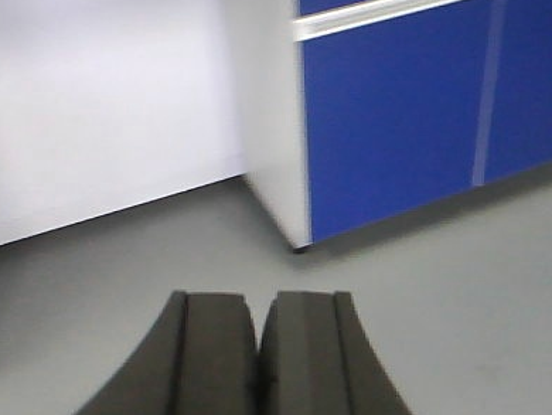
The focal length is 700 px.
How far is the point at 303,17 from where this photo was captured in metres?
1.05

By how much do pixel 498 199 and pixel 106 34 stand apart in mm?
916

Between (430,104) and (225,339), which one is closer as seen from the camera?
(225,339)

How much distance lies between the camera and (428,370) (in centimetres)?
122.5

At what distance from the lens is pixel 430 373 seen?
1.22 metres

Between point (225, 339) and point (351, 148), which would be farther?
point (351, 148)

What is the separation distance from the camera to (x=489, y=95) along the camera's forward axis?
4.309 ft

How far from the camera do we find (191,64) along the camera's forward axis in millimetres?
1452

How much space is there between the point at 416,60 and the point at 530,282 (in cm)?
50.7

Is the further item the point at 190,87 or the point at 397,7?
the point at 190,87

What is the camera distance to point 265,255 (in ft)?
4.92

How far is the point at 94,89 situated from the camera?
1.39m

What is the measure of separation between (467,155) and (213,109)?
551 mm

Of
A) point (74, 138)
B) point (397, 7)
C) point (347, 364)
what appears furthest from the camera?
point (74, 138)

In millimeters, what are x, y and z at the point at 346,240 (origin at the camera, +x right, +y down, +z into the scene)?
(151, 70, 1518)

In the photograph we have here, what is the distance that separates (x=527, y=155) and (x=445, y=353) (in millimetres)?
464

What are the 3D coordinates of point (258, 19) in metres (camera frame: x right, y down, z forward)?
(-0.031, -0.328, 1.198)

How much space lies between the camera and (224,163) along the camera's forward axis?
1.63m

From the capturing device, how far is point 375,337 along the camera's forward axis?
1279 mm

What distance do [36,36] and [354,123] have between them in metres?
0.61

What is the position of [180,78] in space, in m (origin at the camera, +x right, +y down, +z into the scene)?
(-0.202, -0.272, 1.458)

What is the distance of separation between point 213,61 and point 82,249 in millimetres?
492

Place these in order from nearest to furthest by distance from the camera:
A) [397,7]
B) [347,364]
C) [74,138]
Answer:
[347,364]
[397,7]
[74,138]
